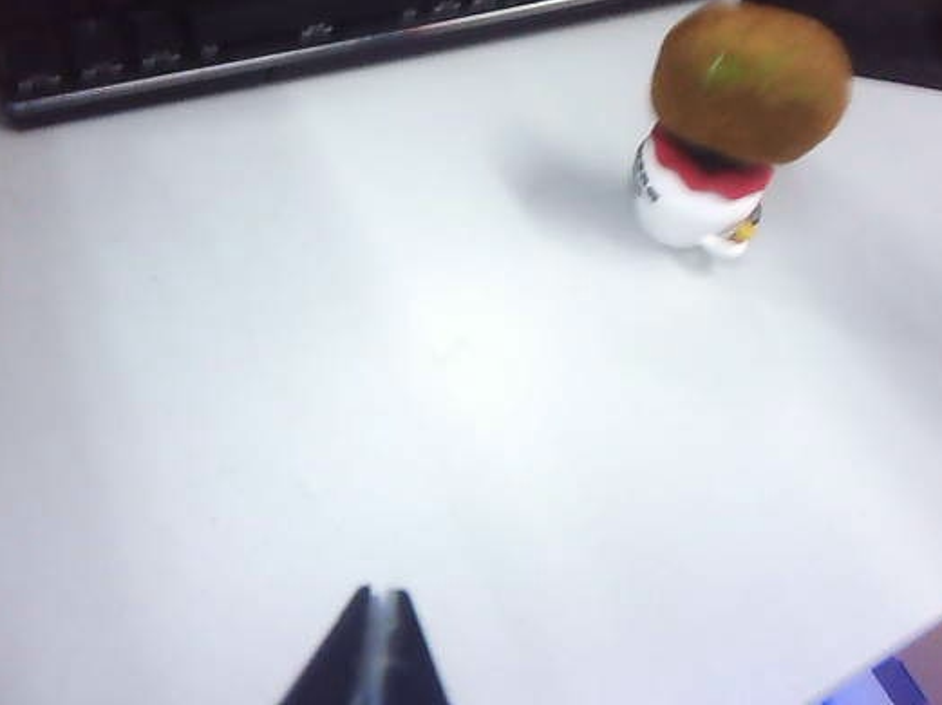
gripper aperture needed for the doll? A rough figure will do. 0.06 m
Range to the doll? A rough figure will do. 0.29 m
How long is it, the doll? A rough figure will do. 0.10 m
